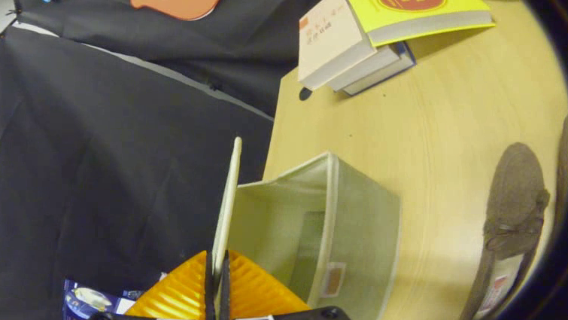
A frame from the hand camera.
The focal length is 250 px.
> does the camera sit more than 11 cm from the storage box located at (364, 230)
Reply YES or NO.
YES
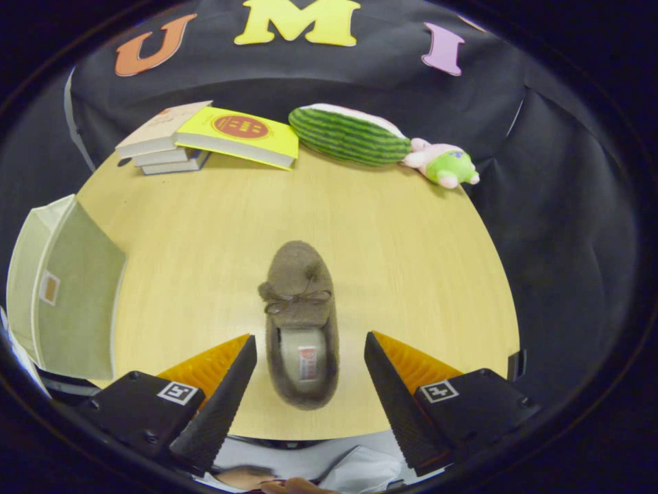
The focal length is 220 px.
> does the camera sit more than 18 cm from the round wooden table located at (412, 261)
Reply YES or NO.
YES
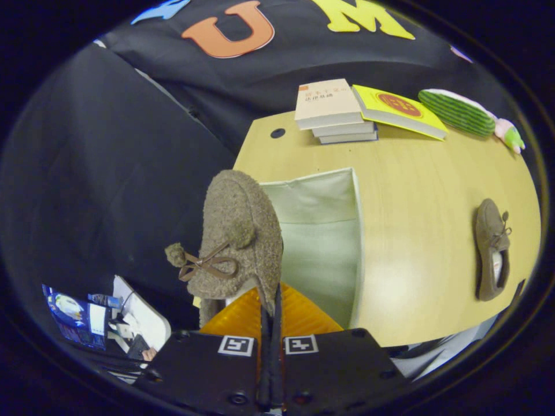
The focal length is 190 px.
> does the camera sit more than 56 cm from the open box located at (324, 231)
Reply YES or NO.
NO
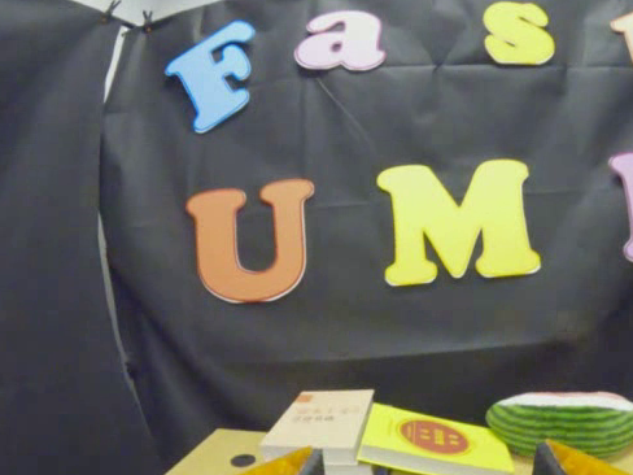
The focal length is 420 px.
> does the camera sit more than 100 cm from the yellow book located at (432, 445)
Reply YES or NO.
NO
